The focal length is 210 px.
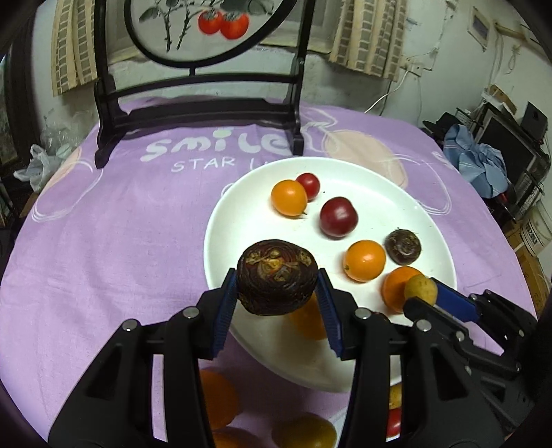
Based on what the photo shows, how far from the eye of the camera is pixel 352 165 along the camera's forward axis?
0.260 meters

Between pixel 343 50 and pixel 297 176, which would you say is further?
pixel 343 50

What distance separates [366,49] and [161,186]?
0.826 metres

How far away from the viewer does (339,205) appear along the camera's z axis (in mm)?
195

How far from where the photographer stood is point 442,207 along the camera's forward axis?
0.274 m

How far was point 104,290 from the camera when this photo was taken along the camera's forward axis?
0.467 ft

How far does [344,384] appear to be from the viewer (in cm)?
10.2

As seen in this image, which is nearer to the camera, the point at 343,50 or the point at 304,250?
the point at 304,250

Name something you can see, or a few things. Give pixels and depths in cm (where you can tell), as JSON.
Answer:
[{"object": "white plate", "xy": [221, 221], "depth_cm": 18.3}, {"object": "dark brown water chestnut", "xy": [277, 277]}]

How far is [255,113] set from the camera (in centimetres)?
32.9

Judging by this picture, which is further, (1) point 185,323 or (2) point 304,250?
(2) point 304,250

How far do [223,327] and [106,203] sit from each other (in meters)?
0.238

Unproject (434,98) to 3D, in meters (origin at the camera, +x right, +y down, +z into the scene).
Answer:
(0.968, -0.734, 0.857)

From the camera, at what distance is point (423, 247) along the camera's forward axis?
0.206 m

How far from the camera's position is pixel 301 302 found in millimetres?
106

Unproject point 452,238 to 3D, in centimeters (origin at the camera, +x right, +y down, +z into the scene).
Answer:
(26.3, 3.0, 23.3)

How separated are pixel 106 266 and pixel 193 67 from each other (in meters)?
0.300

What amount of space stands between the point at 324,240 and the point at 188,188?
16.5cm
